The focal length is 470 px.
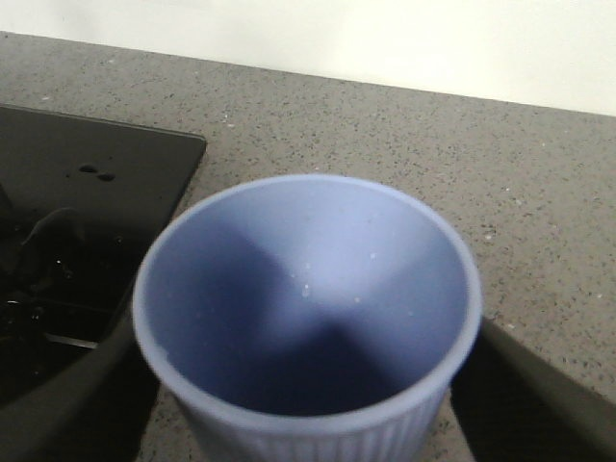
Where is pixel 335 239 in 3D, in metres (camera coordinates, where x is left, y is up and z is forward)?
(-0.007, -0.005, 0.135)

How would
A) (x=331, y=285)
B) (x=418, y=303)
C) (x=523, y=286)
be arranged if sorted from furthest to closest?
(x=523, y=286)
(x=331, y=285)
(x=418, y=303)

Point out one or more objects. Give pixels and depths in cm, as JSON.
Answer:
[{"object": "pale blue ribbed cup", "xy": [308, 318], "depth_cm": 14.9}]

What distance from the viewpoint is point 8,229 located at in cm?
24.8

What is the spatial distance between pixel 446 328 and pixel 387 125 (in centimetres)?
24.9

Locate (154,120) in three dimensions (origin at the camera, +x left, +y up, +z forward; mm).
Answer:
(108, 69, 325)

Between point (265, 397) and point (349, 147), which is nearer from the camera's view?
point (265, 397)

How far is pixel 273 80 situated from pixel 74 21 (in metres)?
0.172

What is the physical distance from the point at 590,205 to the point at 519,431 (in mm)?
255

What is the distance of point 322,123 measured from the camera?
335 mm

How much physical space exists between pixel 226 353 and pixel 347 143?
0.694 feet

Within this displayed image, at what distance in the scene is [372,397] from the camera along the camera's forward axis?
14.4 centimetres

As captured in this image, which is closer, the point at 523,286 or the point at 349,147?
the point at 523,286

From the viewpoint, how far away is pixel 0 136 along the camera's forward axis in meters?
0.298

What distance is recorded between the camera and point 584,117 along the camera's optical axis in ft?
1.187

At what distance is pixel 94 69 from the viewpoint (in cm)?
36.3

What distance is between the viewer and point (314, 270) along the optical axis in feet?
0.467

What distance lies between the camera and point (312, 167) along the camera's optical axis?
0.992 feet
